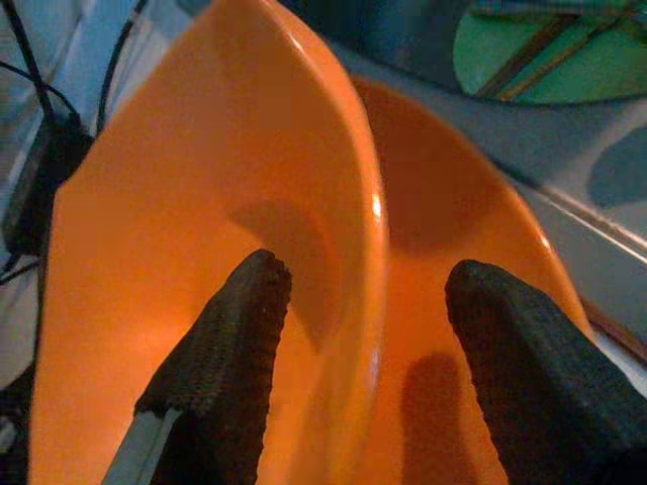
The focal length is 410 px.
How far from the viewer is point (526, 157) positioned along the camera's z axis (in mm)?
133

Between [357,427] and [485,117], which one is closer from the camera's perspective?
[357,427]

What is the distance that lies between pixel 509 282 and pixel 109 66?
40.7 centimetres

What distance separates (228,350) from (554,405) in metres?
0.051

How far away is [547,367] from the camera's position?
63 millimetres

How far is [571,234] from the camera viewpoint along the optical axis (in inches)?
4.85

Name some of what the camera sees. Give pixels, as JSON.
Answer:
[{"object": "plate", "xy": [446, 231]}]

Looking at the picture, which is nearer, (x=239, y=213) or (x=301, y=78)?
(x=301, y=78)

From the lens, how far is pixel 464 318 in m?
0.091

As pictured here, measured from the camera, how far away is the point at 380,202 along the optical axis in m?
0.074

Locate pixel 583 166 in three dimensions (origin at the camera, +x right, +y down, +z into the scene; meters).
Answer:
(0.080, -0.025, 0.126)

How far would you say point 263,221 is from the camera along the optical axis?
0.509 ft

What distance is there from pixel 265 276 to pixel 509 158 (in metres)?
0.095

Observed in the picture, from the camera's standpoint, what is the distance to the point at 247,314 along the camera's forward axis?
7.3cm

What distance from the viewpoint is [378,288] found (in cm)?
7.0

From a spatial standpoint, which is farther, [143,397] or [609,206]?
[609,206]

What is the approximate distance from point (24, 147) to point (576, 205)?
1.501ft

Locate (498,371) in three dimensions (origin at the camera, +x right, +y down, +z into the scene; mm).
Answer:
(32, 24, 77)
